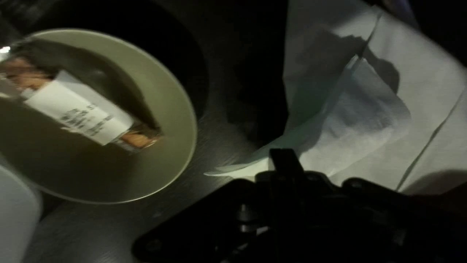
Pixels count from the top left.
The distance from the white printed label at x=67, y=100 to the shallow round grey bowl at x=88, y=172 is 92 millimetres.
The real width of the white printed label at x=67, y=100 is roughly 36 millimetres.
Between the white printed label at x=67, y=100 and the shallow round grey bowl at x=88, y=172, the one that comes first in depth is the white printed label.
